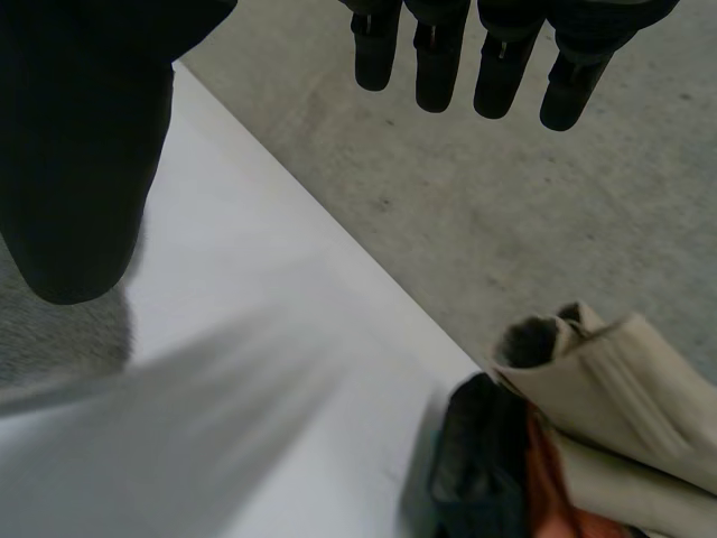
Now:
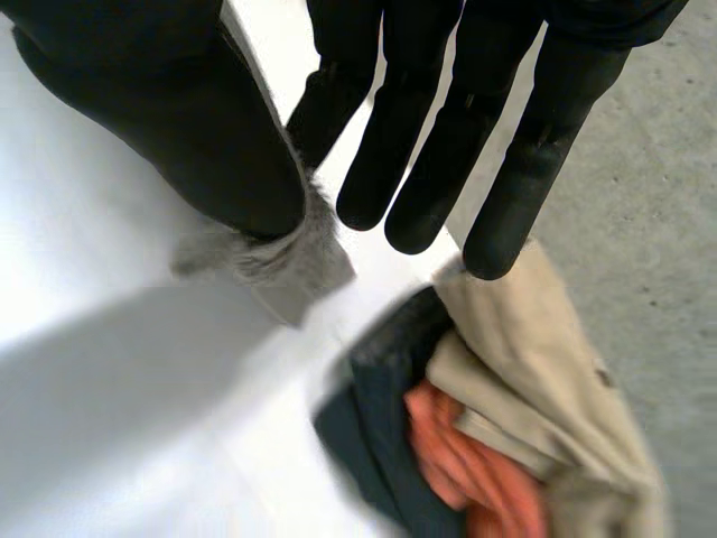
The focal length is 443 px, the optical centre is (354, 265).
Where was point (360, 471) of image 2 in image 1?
out of view
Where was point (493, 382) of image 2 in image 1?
[666, 485]
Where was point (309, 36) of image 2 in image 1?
[256, 155]
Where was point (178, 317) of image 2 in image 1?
[201, 503]
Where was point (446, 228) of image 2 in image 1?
[433, 321]
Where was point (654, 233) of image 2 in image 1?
[643, 281]
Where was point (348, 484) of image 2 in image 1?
out of view
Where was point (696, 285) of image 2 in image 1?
[699, 324]
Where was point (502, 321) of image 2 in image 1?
[657, 396]
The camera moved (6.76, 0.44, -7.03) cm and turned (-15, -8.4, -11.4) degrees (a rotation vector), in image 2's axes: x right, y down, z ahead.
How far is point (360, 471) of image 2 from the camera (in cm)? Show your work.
In image 1: out of view, so can't triangulate
Estimated depth ≈ 32.7 cm
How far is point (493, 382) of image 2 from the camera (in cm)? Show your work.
In image 1: (666, 485)
Lens distortion: small
Without the rotation = (666, 485) rotated by (15, 8.4, 11.4) degrees = (691, 432)
Shift in x = 691 − 493 = 198 px
Pixels from centre = 691 − 354 = 337 px
Depth = (focal length × move right − pixels from centre × move ahead) ÷ shift = (443 × 6.76 − 337 × (-7.03)) ÷ 198 = (2994.68 − (-2369.11)) ÷ 198 = 5363.79 ÷ 198 = 27.1 cm
